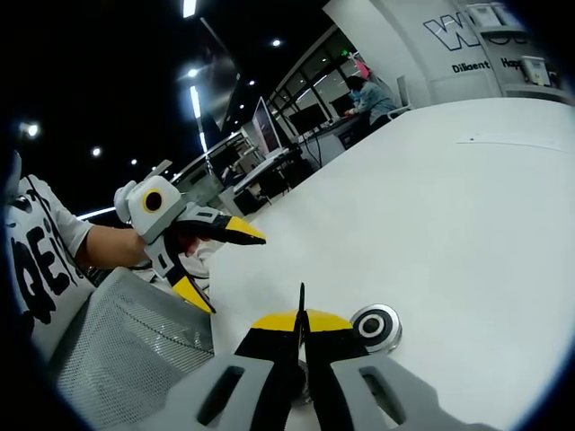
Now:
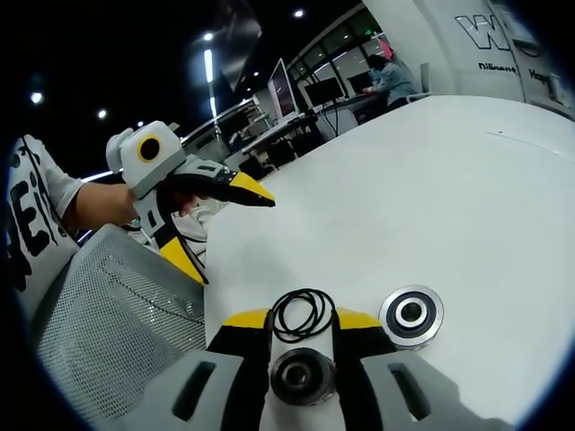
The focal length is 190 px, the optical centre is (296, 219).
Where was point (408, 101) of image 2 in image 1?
[389, 117]
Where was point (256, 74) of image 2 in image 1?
[242, 106]
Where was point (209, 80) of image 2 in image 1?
[197, 115]
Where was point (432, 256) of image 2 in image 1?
[397, 276]
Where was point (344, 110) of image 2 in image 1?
[329, 136]
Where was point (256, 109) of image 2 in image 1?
[245, 141]
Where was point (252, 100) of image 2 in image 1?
[240, 132]
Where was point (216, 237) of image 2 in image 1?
[218, 272]
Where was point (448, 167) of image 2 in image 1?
[418, 188]
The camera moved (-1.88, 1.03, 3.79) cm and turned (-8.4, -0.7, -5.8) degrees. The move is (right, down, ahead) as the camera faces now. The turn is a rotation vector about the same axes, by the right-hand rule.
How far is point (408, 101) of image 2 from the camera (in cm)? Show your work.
Match in image 1: (389, 117)
Lens distortion: too large to triangulate
Depth ~ 137.0 cm
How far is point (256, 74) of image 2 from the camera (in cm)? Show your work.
Match in image 1: (242, 106)
Lens distortion: too large to triangulate
Depth ~ 360.6 cm
